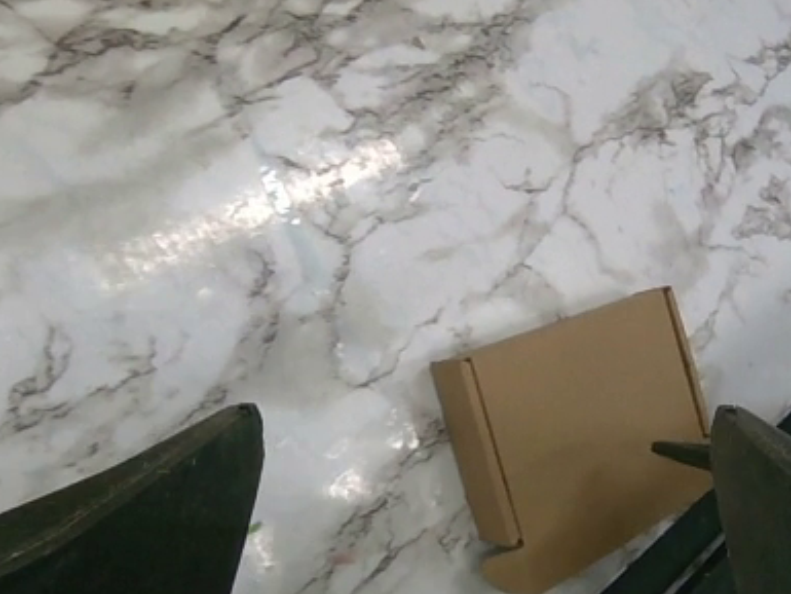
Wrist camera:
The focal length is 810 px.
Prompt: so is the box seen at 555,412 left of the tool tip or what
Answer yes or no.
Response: no

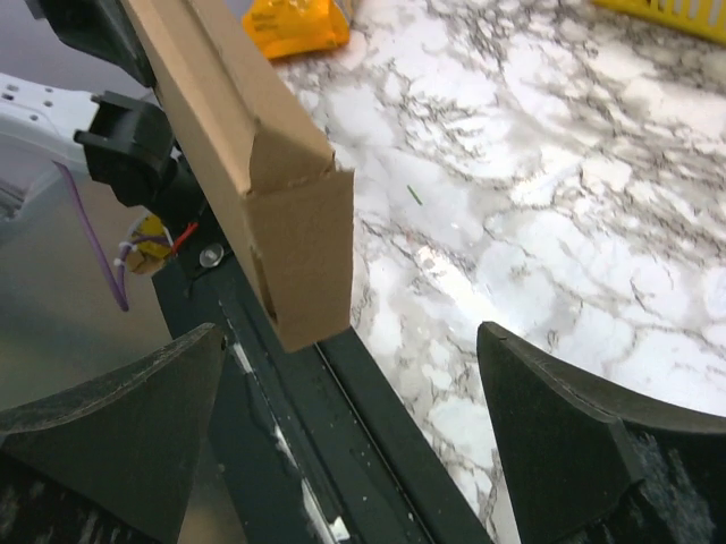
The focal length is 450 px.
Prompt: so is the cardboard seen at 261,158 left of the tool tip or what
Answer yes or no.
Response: yes

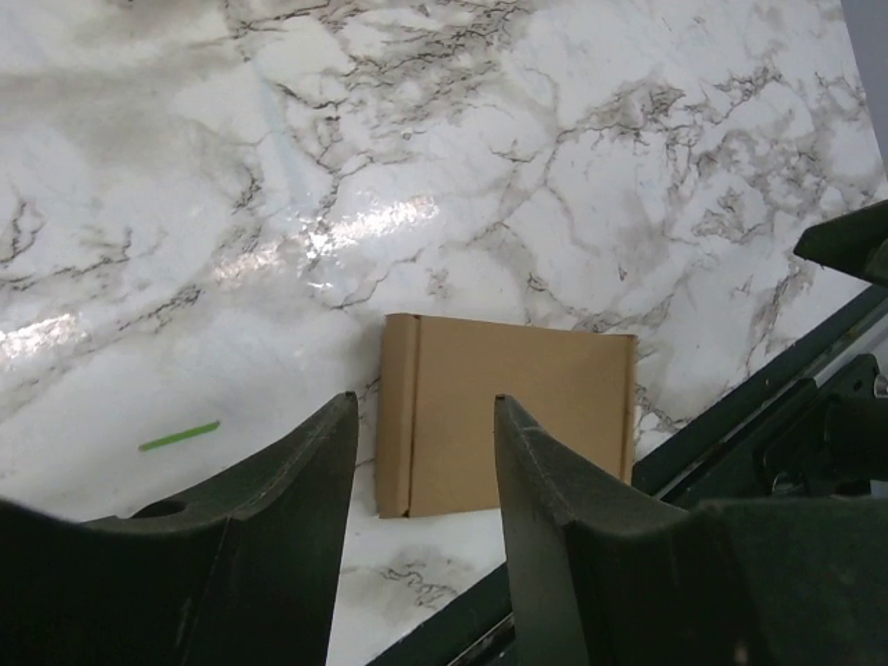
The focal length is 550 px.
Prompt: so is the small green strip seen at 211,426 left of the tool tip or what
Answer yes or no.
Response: yes

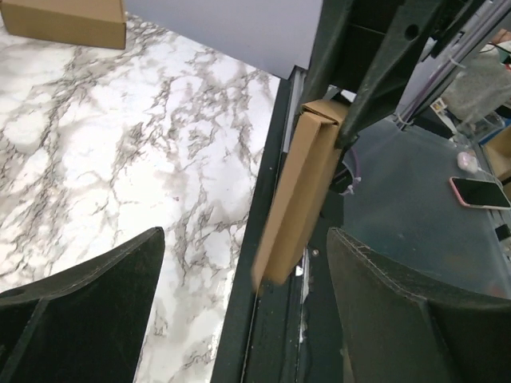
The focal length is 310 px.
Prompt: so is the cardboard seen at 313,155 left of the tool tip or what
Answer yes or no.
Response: no

